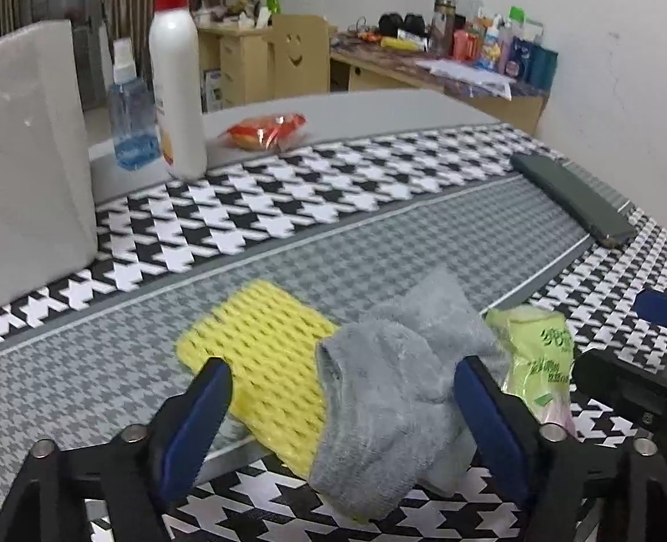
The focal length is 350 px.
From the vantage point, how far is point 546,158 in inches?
14.28

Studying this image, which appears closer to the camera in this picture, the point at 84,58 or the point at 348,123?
the point at 348,123

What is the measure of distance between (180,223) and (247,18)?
1.92 metres

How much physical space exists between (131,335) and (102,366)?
0.96 inches

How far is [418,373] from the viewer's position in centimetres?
13.3

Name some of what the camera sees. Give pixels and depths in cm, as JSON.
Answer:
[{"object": "grey sock", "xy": [391, 395], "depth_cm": 12.7}]

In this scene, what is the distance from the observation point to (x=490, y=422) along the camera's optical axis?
0.269ft

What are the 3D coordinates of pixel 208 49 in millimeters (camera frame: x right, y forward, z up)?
(-890, 2016, 1549)

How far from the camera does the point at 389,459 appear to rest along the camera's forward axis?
0.370 ft

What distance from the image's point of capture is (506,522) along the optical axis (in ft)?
0.36

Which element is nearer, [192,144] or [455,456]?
[455,456]

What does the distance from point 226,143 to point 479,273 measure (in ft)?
0.91

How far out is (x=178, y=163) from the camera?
0.874 feet

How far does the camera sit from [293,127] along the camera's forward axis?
326mm

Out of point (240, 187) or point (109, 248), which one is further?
point (240, 187)

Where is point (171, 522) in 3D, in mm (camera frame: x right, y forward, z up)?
(-65, 103, -100)

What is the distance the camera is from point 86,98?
8.713 ft

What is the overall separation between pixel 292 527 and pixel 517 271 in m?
0.21
